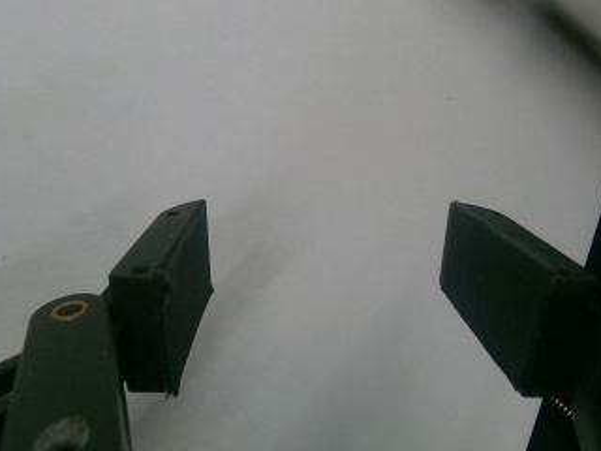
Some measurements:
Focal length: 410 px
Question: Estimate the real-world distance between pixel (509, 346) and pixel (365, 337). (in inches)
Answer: 3.3 in

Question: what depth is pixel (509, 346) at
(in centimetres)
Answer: 8.0 cm

